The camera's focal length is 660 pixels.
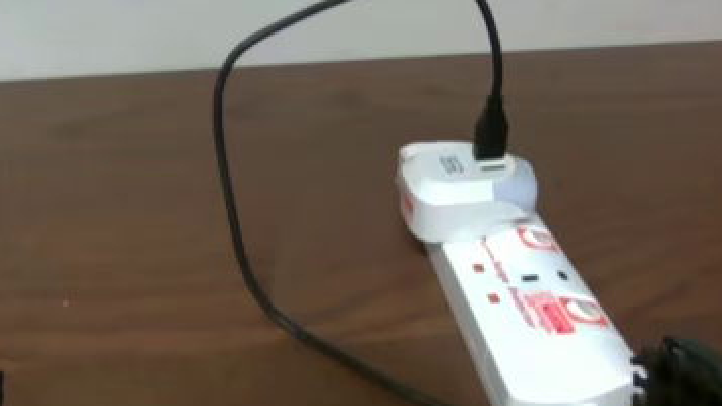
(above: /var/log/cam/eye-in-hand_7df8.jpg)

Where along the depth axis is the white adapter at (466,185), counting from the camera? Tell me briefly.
The camera is 34.5 cm from the white adapter at (466,185).
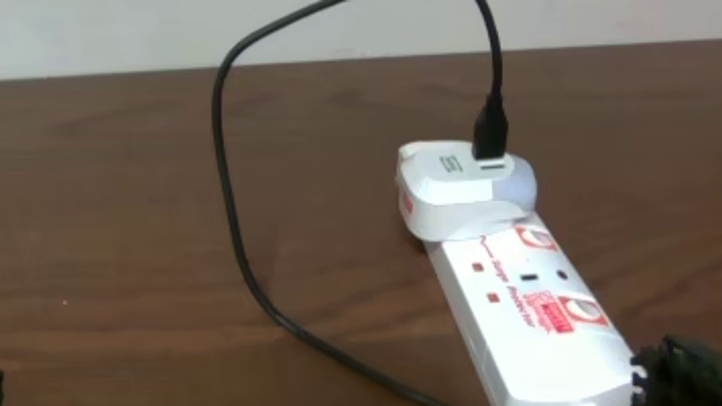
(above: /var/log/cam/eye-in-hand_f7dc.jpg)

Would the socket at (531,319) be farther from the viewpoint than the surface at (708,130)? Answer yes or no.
No.
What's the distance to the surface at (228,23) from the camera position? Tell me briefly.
It's roughly 58.1 cm from the lens.
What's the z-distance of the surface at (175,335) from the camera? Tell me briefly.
I'd say 32.2 cm.
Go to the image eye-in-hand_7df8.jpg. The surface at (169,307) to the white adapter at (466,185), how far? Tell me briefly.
It comes to 16.6 cm.
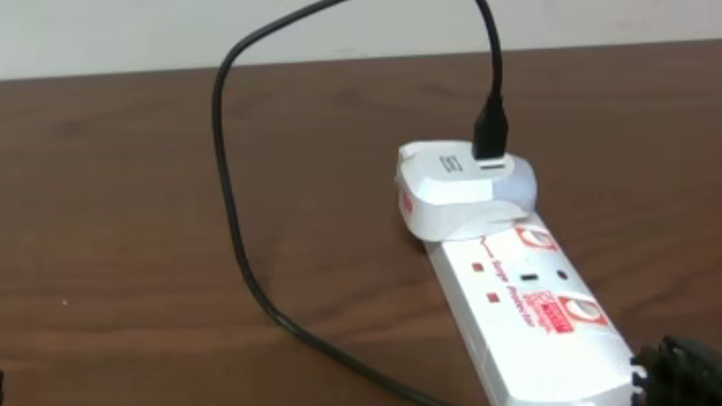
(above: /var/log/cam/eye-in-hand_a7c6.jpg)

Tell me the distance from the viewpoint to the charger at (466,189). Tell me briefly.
The depth is 34.3 cm.
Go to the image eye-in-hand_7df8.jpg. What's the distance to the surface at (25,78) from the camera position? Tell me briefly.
57.5 cm, roughly.
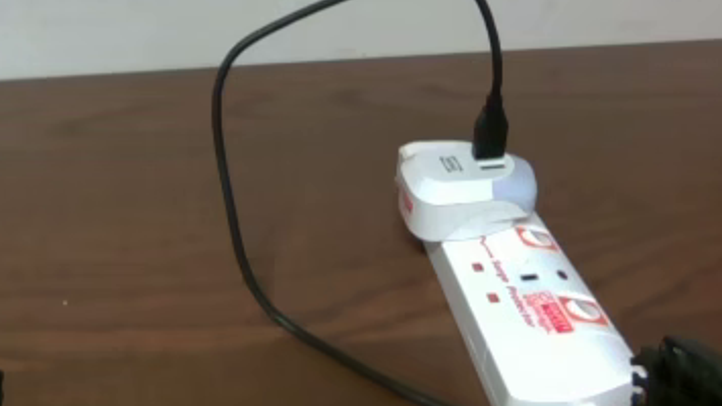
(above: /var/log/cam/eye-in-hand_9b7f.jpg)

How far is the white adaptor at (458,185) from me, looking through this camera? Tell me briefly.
About 34.4 cm from the camera.
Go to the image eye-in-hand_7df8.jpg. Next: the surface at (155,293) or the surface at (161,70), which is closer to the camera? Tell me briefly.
The nearer one is the surface at (155,293).
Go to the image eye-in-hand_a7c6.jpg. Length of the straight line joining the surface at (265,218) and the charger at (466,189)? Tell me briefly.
~12.9 cm
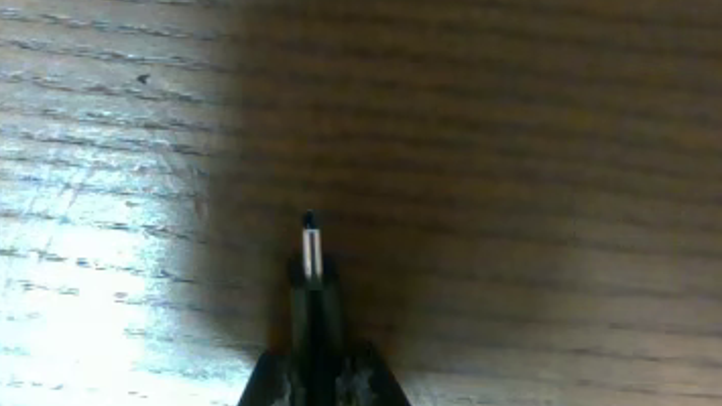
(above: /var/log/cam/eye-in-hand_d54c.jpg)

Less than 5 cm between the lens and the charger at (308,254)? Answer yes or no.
No.
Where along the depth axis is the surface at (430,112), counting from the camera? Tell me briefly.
I'd estimate 8.7 cm.
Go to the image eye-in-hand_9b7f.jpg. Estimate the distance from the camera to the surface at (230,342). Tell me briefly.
It's 31.9 cm away.
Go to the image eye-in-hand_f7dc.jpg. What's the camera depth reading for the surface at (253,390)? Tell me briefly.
About 29.6 cm from the camera.
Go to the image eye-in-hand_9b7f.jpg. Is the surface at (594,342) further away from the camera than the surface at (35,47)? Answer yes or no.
No.
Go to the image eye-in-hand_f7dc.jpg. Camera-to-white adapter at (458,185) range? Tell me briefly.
It's about 34.4 cm away.
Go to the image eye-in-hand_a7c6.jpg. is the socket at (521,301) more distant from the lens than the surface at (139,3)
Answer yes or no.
No.
